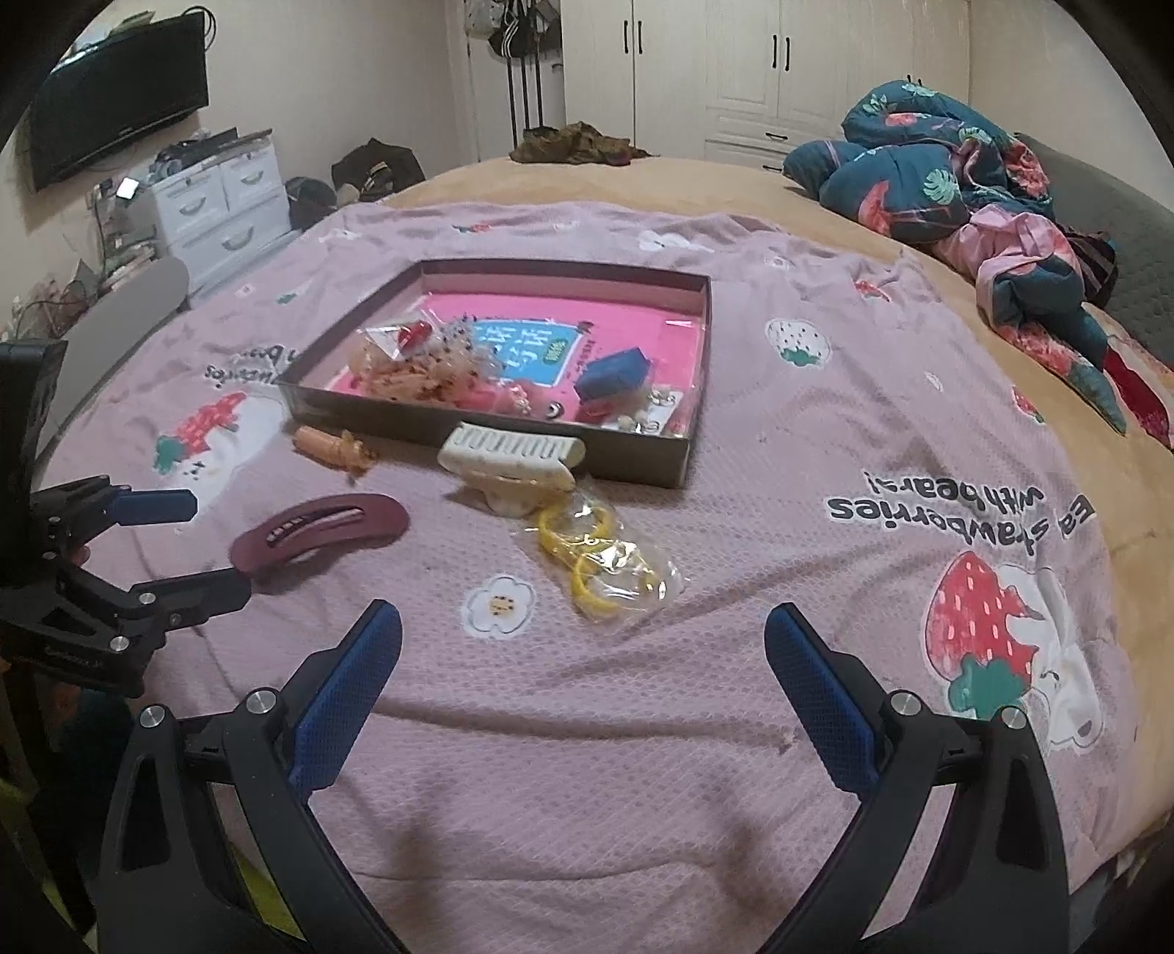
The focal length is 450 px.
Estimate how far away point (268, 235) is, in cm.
115.2
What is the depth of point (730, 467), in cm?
25.4
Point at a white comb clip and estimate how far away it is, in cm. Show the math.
Location: (519, 472)
Endpoints: (503, 516), (515, 431)
Apparent span = sqrt((515 - 503)**2 + (516 - 431)**2) = 86 px
Actual span ~ 4.6 cm
Depth = focal length * actual span / apparent span = 450 * 4.6 / 86 = 24.1 cm
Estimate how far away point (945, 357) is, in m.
0.34
